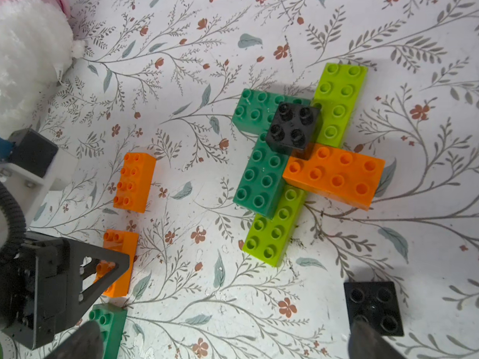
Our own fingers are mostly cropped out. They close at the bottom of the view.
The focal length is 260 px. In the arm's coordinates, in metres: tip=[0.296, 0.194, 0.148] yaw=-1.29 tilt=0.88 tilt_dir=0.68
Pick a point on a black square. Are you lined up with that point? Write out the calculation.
Black square: at (372, 302)
Spot straight below the gripper: (299, 310)
Gap right in the picture ≈ 0.053 m
Gap up in the picture ≈ 0.008 m
Picture right, in the arm's axes = (cos(yaw), sin(yaw)) = (cos(-1.29), sin(-1.29)) = (0.277, -0.961)
Picture up, in the arm's axes = (-sin(yaw), cos(yaw)) = (0.961, 0.277)
Move = gap right · picture right + gap up · picture up = 0.053 · (0.277, -0.961) + 0.008 · (0.961, 0.277) = (0.022, -0.049) m
Goal = tip + move = (0.296, 0.194) + (0.022, -0.049) = (0.318, 0.145) m
Distance to move = √(0.022² + (-0.049)²) = 0.054 m
Lined up (within 0.02 m)? 0.054 ≥ 0.02, so no
